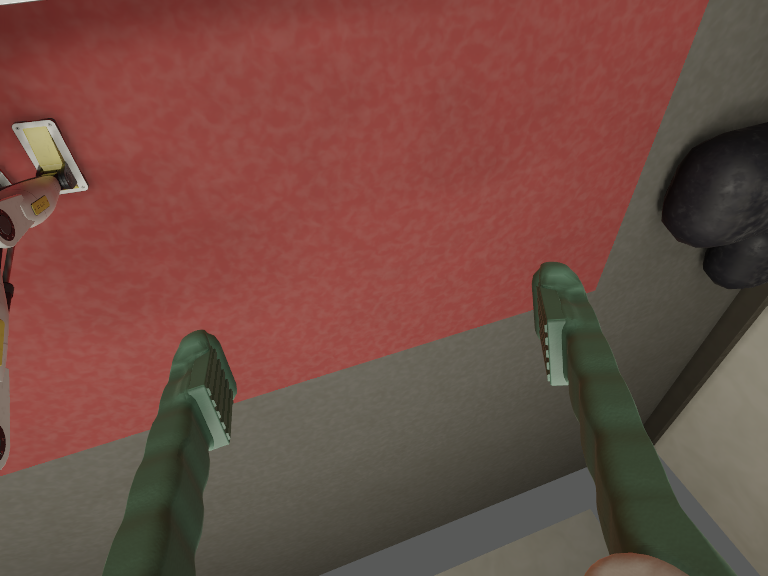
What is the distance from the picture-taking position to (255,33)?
125.0 centimetres

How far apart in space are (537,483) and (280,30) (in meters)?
5.424

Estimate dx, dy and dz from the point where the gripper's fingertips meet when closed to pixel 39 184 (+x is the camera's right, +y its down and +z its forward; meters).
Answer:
(-0.872, -0.280, 0.908)

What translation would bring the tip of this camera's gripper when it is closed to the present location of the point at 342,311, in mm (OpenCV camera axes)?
(-204, 99, 1945)

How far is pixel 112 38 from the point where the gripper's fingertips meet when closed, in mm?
1401

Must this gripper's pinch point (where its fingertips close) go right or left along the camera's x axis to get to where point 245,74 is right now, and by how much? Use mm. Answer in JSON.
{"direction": "left", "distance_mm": 423}

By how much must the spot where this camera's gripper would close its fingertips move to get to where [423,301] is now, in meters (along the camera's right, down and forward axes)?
(0.213, 0.054, 2.097)

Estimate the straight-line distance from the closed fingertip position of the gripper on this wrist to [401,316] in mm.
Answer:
2124

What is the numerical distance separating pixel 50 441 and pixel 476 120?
243.5 cm

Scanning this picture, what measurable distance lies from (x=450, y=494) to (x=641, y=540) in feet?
15.891

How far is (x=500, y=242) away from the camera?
85.44 inches

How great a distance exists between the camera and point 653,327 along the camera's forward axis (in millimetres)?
3407

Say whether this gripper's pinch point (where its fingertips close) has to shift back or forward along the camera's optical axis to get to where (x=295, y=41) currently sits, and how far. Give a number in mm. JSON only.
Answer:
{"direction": "forward", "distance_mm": 1121}

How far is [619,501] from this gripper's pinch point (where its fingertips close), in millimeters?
111

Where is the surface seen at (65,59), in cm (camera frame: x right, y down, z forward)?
(-85.7, -61.5, 114.8)

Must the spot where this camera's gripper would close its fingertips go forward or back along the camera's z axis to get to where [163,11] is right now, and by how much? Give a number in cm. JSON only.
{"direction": "forward", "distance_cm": 97.4}

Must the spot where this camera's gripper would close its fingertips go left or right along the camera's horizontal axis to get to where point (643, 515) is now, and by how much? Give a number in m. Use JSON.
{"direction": "right", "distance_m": 0.046}

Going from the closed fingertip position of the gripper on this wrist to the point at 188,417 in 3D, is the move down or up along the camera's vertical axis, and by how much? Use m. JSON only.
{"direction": "down", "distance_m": 0.022}

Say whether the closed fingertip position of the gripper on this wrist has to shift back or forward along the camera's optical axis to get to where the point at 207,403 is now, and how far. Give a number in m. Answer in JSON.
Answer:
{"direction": "back", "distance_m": 0.036}

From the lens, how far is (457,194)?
6.169 feet
